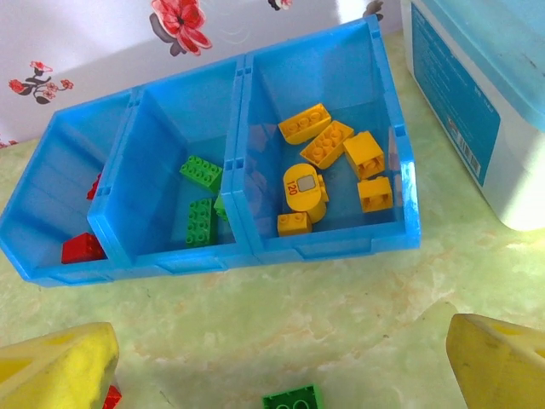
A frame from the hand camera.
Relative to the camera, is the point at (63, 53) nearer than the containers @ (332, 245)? no
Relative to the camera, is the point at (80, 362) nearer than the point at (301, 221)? yes
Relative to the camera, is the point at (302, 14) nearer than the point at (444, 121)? no
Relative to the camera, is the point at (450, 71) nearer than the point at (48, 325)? yes
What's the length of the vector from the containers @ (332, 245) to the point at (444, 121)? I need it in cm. Somewhere around 19.9 cm.
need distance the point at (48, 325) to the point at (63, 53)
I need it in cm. The distance is about 43.4 cm.
